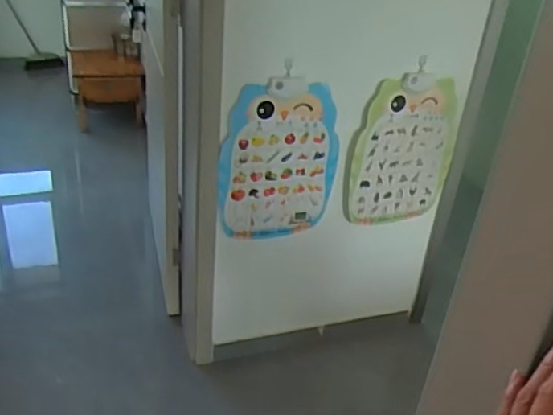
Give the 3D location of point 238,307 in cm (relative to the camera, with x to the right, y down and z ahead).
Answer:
(-12.3, 32.1, 182.6)

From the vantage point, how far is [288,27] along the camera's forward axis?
4.858ft

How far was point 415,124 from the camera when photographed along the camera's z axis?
1690mm

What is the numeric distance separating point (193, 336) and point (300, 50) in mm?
929

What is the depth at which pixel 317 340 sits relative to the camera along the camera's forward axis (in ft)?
6.557

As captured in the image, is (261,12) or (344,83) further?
(344,83)

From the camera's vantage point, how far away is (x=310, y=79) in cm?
154.5

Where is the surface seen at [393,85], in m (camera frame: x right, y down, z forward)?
(0.331, -0.345, 1.608)

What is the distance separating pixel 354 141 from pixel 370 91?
0.492ft

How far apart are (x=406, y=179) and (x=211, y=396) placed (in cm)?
95.2

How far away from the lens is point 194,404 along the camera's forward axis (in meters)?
1.867

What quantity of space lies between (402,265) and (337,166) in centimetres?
46.3

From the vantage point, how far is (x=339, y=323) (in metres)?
1.998

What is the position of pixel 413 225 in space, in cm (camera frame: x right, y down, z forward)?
(45.1, 6.0, 187.2)

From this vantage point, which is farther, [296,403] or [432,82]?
[296,403]

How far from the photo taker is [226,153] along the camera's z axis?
1545 mm

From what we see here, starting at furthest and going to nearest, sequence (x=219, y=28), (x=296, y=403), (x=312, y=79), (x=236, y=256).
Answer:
1. (x=296, y=403)
2. (x=236, y=256)
3. (x=312, y=79)
4. (x=219, y=28)

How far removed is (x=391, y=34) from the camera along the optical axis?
1560 millimetres

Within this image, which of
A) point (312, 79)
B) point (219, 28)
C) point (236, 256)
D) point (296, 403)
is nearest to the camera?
point (219, 28)

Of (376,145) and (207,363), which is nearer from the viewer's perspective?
(376,145)

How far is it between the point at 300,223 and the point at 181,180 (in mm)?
392

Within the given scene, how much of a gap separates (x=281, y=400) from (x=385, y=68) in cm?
115.1

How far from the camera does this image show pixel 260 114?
1.525 meters
